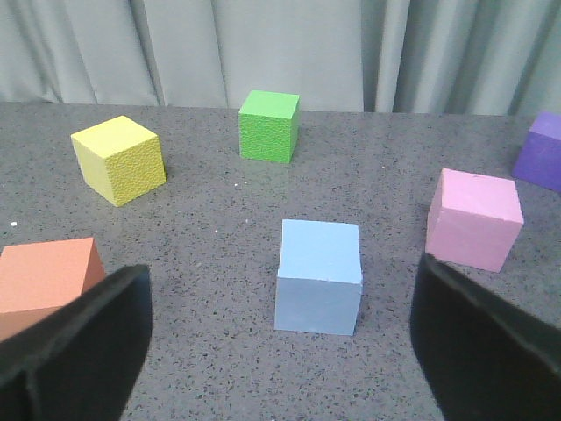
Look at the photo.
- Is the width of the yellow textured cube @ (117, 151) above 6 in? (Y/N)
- N.
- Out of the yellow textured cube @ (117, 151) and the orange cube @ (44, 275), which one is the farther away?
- The yellow textured cube.
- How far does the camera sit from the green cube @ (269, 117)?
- 48 cm.
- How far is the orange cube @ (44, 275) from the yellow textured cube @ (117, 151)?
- 16 cm.
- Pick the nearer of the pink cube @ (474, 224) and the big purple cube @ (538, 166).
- The pink cube.
